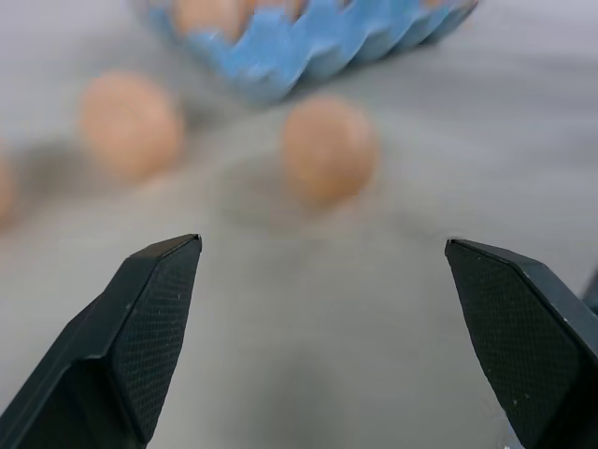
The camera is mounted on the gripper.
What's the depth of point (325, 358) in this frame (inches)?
4.4 in

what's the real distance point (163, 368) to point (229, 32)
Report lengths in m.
0.185 m

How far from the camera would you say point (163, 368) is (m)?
0.073 m

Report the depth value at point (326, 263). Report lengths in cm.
13.9 cm

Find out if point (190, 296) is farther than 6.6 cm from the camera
yes

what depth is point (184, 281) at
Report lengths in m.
0.085 m

